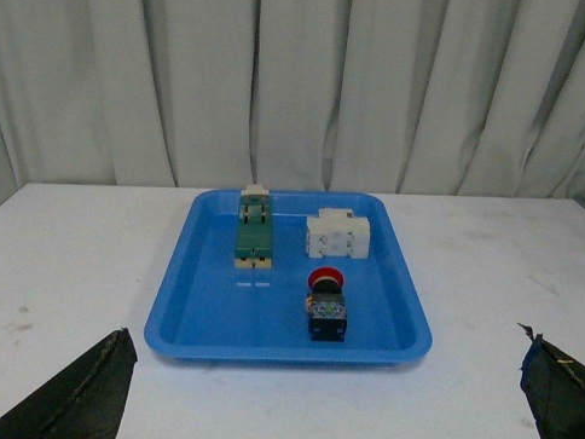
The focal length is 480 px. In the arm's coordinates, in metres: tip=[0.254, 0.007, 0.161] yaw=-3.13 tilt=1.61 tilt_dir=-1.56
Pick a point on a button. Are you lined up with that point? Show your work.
Button: at (326, 304)
Going straight down, the gripper lands: below the image
Offset right in the image ≈ 0.046 m
Offset up in the image ≈ 0.306 m
Image right, in the arm's axes = (cos(yaw), sin(yaw)) = (cos(-3.13), sin(-3.13)) = (-1.000, -0.012)
Image up, in the arm's axes = (-sin(yaw), cos(yaw)) = (0.012, -1.000)
Move = offset right · image right + offset up · image up = 0.046 · (-1.000, -0.012) + 0.306 · (0.012, -1.000) = (-0.042, -0.307) m
Target = tip + move = (0.254, 0.007) + (-0.042, -0.307) = (0.212, -0.300) m
Distance to move = √((-0.042)² + (-0.307)²) = 0.310 m
Lined up (within 0.02 m)? 0.310 ≥ 0.02, so no
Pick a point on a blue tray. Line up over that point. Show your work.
Blue tray: at (208, 322)
Going straight down, the gripper lands: below the image
Offset right in the image ≈ -0.073 m
Offset up in the image ≈ 0.319 m
Image right, in the arm's axes = (cos(yaw), sin(yaw)) = (cos(-3.13), sin(-3.13)) = (-1.000, -0.012)
Image up, in the arm's axes = (-sin(yaw), cos(yaw)) = (0.012, -1.000)
Move = offset right · image right + offset up · image up = -0.073 · (-1.000, -0.012) + 0.319 · (0.012, -1.000) = (0.077, -0.318) m
Target = tip + move = (0.254, 0.007) + (0.077, -0.318) = (0.331, -0.311) m
Distance to move = √(0.077² + (-0.318)²) = 0.327 m
Lined up to begin with (within 0.02 m)? 0.327 ≥ 0.02, so no
